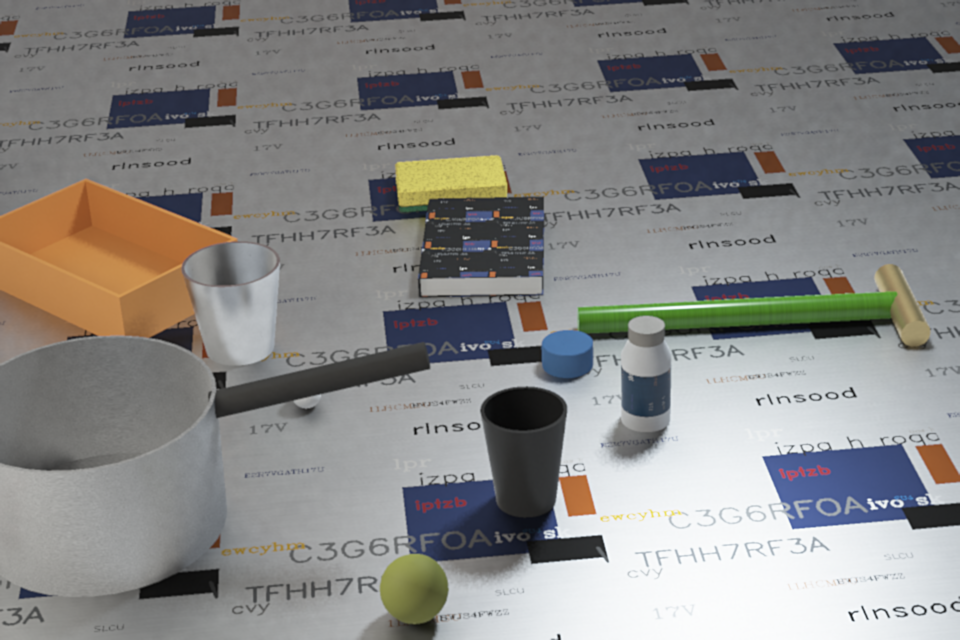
Can you estimate how far the sponge at (448, 180) is from the ball at (414, 588), in meters? Reply in plain English.
From the ball at (414, 588) to the sponge at (448, 180) it is 0.72 metres.

Can you estimate how far the bottle at (646, 376) is from the bin at (102, 255), in meters? Reply in plain English.
From the bin at (102, 255) to the bottle at (646, 376) it is 0.64 metres.

Can you estimate how far the point at (670, 552) is from the point at (802, 29), in meters? Reply in plain English.
From the point at (802, 29) to the point at (670, 552) it is 1.13 metres.

